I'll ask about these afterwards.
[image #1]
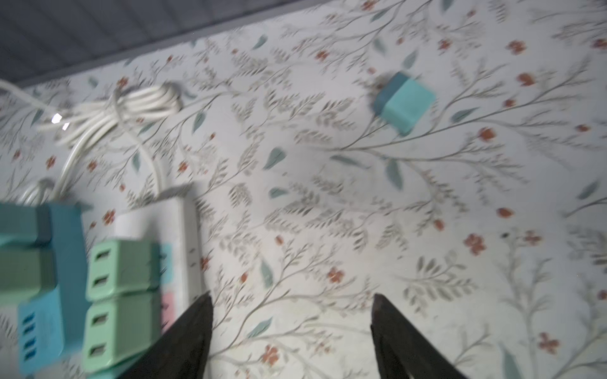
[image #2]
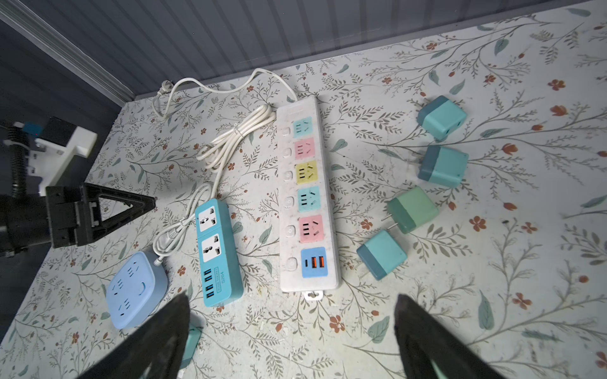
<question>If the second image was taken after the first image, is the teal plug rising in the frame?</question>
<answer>no</answer>
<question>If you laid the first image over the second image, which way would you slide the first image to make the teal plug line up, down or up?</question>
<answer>down</answer>
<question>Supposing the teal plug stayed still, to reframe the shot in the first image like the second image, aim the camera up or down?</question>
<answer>up</answer>
